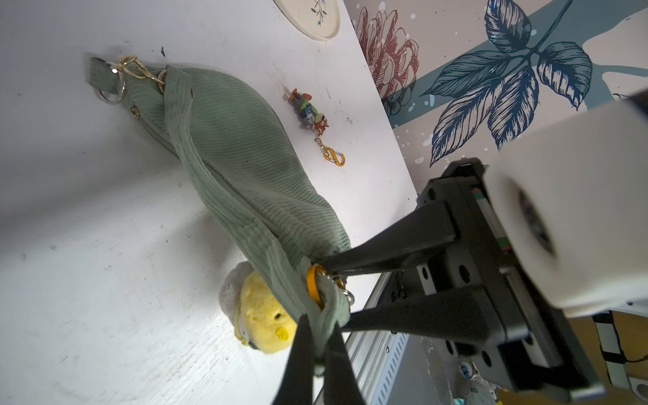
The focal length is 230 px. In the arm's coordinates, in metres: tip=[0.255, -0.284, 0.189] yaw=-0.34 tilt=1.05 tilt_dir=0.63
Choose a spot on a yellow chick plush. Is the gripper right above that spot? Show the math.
Yellow chick plush: pixel (267, 323)
Where the gripper would land: (188, 301)
Offset right in the image ≈ 0.011 m
Offset up in the image ≈ -0.006 m
Image right, in the arm's axes = (cos(yaw), sin(yaw)) = (cos(-0.34), sin(-0.34)) = (0.943, -0.333)
Image up, in the arm's axes = (-sin(yaw), cos(yaw)) = (0.333, 0.943)
Move = offset right * image right + offset up * image up = 0.011 * (0.943, -0.333) + (-0.006) * (0.333, 0.943) = (0.008, -0.009) m
New position = tip + move = (0.255, -0.284) + (0.008, -0.009) = (0.263, -0.293) m
Distance to move = sqrt(0.008^2 + (-0.009)^2) = 0.012 m
Lined up (within 0.02 m)? 0.012 < 0.02, so yes
